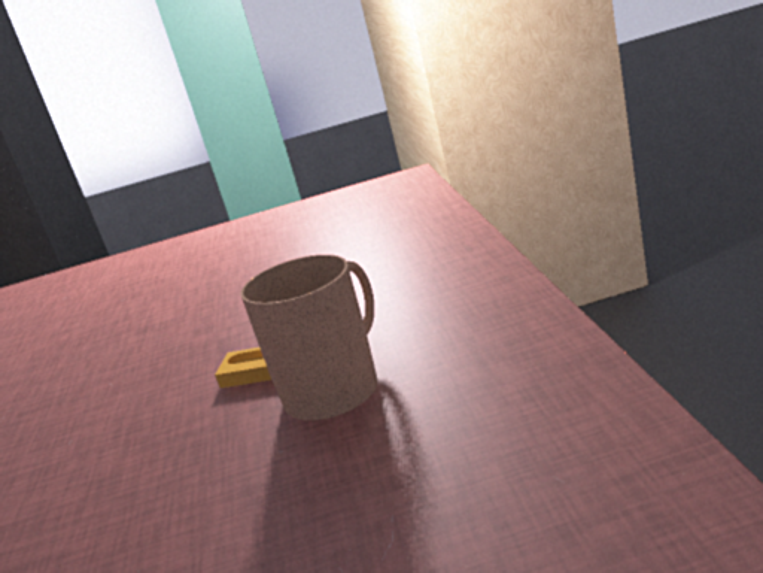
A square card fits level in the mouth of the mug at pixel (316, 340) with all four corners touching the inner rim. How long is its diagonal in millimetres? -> 90 millimeters
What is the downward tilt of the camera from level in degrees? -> 23 degrees
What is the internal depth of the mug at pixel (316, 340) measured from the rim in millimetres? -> 108 millimeters
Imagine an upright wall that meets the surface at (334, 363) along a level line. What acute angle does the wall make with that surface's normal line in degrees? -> 88 degrees
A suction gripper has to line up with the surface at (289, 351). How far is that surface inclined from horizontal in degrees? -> 89 degrees
